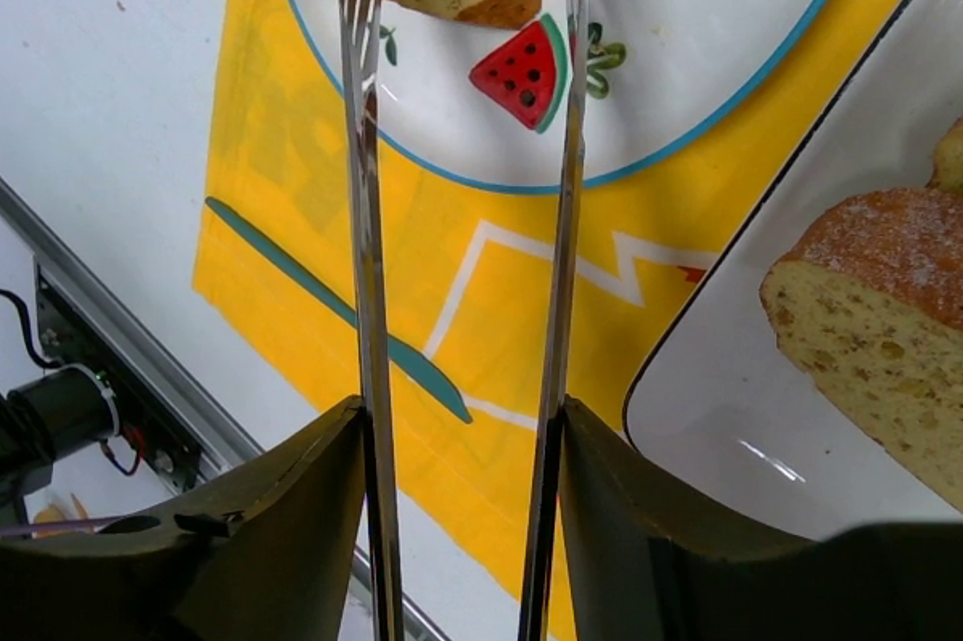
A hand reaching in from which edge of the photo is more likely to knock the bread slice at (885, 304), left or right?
Right.
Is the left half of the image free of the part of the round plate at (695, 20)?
Yes.
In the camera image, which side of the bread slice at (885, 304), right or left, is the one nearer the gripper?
Left.
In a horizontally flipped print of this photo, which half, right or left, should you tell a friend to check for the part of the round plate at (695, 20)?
Left.
